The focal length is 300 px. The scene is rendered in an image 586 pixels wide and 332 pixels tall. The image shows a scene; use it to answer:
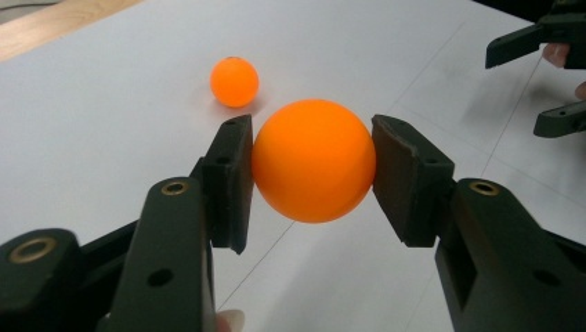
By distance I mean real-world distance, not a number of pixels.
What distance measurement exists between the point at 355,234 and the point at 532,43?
221 mm

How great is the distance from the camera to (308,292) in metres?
0.182

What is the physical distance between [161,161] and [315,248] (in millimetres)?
131

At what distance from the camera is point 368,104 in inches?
10.91

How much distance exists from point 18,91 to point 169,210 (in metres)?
0.289

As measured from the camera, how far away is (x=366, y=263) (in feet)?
0.642

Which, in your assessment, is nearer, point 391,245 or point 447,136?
point 391,245

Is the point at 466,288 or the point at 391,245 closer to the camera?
the point at 466,288

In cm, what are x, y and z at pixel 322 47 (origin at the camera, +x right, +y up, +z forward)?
(3.2, 12.6, 31.9)

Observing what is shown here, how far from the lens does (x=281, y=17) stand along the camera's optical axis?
1.132ft

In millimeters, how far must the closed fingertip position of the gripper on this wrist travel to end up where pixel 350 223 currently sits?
117

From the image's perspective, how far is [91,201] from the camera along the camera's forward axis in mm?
204

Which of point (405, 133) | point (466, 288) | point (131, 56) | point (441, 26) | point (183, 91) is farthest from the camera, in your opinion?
point (441, 26)

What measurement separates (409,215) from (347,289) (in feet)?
0.389

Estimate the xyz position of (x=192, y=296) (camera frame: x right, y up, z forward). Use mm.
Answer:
(-16, -21, 49)

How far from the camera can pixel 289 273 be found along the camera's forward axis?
0.188 metres

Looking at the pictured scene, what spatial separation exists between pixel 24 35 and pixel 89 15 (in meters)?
0.069

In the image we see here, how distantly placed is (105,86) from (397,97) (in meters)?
0.267

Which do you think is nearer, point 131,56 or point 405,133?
point 405,133

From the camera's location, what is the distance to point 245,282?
18.2 cm

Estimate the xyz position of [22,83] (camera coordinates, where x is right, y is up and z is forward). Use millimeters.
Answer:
(-236, 72, 261)

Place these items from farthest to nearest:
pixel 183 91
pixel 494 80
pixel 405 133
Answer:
pixel 494 80
pixel 183 91
pixel 405 133

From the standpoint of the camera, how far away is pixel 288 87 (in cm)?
28.1

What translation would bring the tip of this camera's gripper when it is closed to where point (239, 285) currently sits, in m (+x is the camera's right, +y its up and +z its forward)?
(-0.037, -0.077, 0.074)

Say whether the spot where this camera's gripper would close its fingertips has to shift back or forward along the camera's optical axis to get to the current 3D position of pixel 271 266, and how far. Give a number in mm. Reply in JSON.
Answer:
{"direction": "forward", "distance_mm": 81}

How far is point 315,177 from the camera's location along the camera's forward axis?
9.5 cm

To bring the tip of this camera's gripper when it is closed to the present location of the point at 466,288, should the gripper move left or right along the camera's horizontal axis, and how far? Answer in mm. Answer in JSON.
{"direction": "right", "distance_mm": 36}
